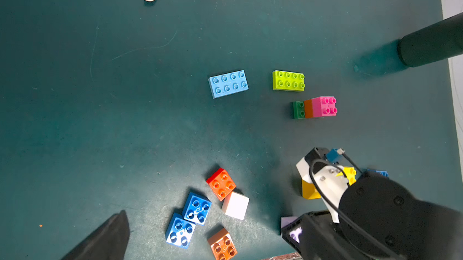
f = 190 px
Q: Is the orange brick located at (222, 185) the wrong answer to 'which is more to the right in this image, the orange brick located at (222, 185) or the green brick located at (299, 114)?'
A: yes
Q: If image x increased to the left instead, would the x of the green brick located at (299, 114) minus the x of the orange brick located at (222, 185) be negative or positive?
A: negative
